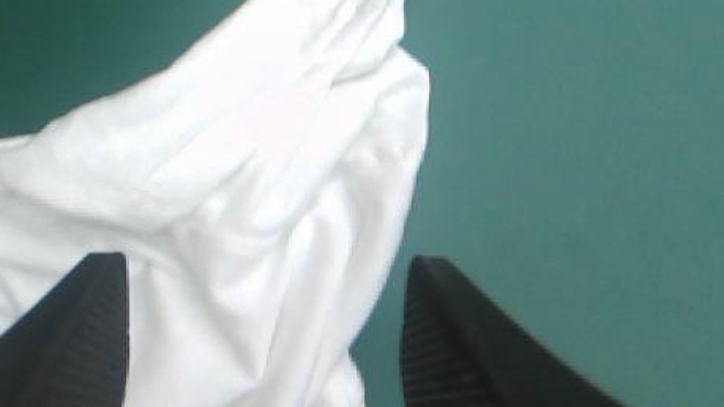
**If we only count the gripper's forward direction, how far is the white fabric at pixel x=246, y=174 from the fingertips, in cm? A rough figure will do. Use a full sentence.**
The forward offset of the white fabric from the gripper's fingertips along the gripper's pointing direction is 15 centimeters.

